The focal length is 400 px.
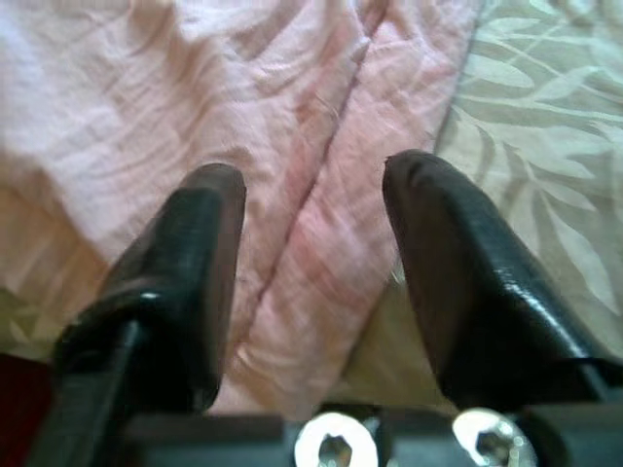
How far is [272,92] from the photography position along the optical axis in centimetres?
18.0

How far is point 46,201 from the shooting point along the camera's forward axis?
180mm

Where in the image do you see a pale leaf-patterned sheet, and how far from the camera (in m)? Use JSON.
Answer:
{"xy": [545, 116], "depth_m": 0.177}

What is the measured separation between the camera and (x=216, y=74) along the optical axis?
0.602ft

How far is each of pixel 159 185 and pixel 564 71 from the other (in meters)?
0.198

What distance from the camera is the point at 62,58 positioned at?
19.7 centimetres

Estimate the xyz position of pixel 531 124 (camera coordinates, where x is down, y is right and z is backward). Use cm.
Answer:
(-4.8, 10.3, -17.7)

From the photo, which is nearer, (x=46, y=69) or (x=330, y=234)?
(x=330, y=234)

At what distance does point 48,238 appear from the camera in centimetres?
18.7

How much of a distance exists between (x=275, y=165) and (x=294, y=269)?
47mm

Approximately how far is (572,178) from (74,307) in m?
0.244

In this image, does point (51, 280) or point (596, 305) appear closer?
point (596, 305)

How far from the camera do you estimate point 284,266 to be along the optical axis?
16.7cm

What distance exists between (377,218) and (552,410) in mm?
116

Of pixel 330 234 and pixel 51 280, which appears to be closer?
pixel 330 234

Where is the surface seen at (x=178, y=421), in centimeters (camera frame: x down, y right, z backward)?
(2.5, -1.7, -5.1)

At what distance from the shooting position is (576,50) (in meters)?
0.185

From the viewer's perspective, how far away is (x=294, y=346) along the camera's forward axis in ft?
0.551
